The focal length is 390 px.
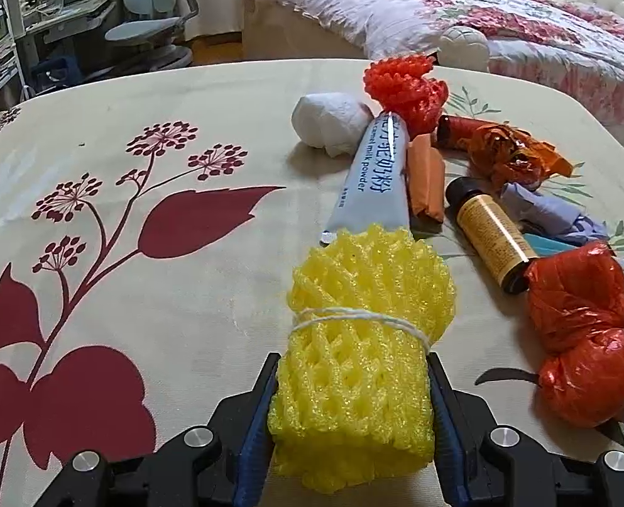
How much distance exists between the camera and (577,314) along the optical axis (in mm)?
124

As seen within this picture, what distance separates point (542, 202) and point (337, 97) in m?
0.136

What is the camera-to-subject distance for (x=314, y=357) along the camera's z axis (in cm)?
9.3

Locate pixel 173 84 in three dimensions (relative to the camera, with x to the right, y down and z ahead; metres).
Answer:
(-0.146, -0.173, 0.357)

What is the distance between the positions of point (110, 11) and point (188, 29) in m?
0.733

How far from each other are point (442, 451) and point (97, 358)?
14.2cm

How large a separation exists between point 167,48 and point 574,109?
2488mm

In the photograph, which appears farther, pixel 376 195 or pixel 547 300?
pixel 376 195

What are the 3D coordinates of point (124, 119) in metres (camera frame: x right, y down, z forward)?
(-0.171, -0.120, 0.306)

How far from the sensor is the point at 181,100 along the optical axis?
323 mm

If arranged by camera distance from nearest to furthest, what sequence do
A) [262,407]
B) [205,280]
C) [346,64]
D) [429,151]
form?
[262,407] < [205,280] < [429,151] < [346,64]

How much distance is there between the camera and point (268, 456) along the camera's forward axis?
0.083 metres

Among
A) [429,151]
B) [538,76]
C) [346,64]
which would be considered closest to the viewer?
[429,151]

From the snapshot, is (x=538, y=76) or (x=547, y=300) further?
(x=538, y=76)

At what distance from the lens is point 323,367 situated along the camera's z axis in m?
0.088

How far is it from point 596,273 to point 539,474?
0.100 meters

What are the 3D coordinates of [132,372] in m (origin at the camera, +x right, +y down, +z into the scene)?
(-0.075, 0.047, 0.143)

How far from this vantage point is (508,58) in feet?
2.022

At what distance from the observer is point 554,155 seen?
197mm

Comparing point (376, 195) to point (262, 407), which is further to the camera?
point (376, 195)

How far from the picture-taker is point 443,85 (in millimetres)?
245

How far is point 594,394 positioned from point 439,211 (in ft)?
0.387

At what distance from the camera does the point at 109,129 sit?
0.961 feet
